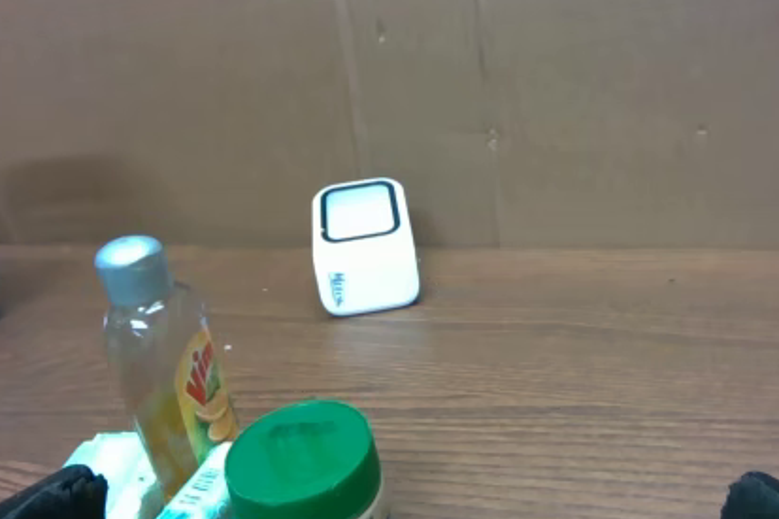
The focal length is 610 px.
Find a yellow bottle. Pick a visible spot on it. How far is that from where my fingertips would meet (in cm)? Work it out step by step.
Where the fingertips would meet: pixel (432, 501), depth ≈ 9.5 cm
Yellow bottle: pixel (165, 363), depth ≈ 30.7 cm
Forward = object depth − fingertip depth = 30.7 − 9.5 = 21.2 cm
Right of the fingertips ≈ -13.5 cm
Down from the fingertips ≈ 0.9 cm
Total distance = √(forward² + right² + down²) = √(21.2² + (-13.5)² + 0.9²) = 25.1 cm
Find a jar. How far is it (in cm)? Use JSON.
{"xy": [302, 461], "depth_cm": 26.3}
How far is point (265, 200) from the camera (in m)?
0.73
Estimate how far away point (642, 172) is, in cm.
57.8
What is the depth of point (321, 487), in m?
0.25
